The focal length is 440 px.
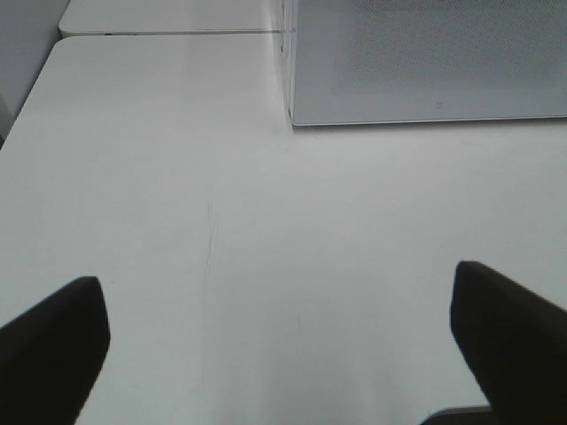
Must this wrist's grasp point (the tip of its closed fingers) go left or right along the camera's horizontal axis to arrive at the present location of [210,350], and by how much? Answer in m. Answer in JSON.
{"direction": "left", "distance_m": 0.059}

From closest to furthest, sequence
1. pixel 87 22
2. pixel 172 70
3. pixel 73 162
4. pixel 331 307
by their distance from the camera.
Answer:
pixel 331 307, pixel 73 162, pixel 172 70, pixel 87 22

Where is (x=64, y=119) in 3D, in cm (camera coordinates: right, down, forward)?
(-27.3, -9.3, 55.4)

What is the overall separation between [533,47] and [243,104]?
0.333 metres

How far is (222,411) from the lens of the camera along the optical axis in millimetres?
330

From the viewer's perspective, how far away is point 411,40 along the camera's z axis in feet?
1.459

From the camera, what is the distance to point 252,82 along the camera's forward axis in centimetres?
60.0

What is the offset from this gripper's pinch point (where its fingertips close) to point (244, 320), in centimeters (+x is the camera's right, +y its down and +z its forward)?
(-3.2, 7.8, 25.7)

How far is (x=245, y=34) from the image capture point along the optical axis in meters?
0.683

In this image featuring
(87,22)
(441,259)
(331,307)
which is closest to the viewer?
(331,307)

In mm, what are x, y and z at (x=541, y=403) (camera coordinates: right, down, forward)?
(51, 41, 86)

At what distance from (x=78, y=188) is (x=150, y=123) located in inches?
4.77

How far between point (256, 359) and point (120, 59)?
1.585 feet

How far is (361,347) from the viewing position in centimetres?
36.1

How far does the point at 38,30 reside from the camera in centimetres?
62.7

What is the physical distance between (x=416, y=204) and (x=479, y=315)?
363 mm

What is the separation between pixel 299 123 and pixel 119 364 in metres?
0.314

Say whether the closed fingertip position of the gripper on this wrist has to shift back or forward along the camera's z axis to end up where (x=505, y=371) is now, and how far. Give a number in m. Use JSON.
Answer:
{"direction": "back", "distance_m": 0.022}

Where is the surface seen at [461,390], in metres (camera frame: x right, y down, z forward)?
(0.138, 0.151, 0.340)

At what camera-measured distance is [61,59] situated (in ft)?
2.099

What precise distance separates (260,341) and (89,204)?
0.237 metres

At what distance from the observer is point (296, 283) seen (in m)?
0.400

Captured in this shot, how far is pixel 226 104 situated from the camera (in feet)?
1.869

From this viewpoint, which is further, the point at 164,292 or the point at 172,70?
the point at 172,70

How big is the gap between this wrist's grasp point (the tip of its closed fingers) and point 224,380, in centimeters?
25.6

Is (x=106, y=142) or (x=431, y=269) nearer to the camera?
(x=431, y=269)
